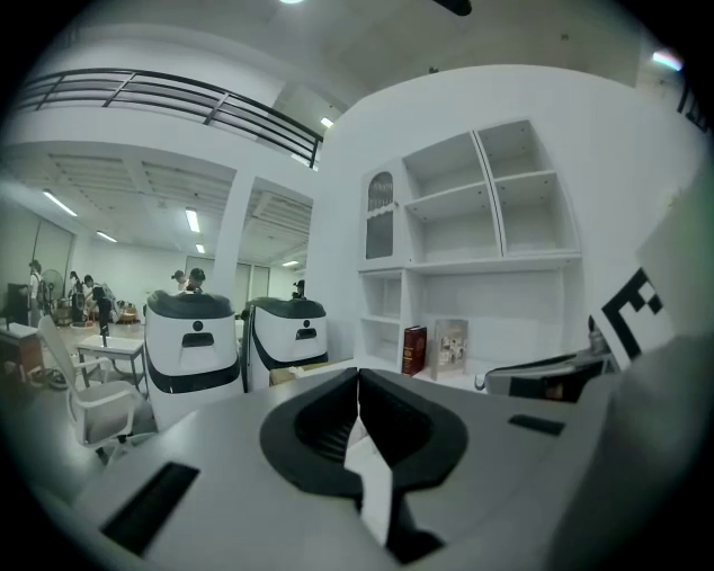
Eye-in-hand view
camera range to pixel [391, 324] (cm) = 109.3
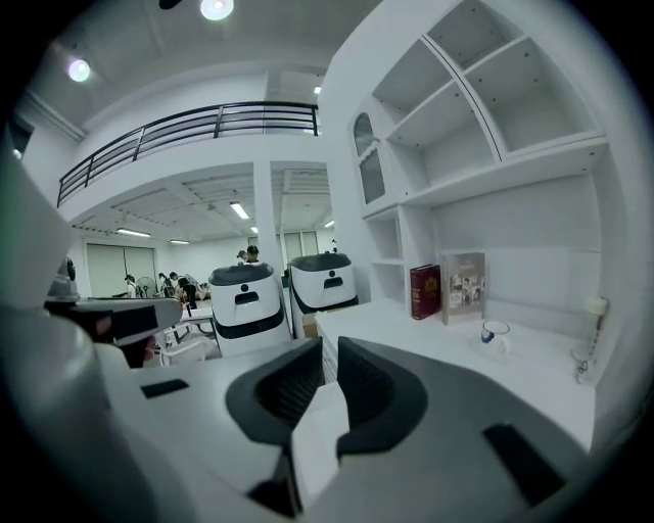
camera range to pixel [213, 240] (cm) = 447.3
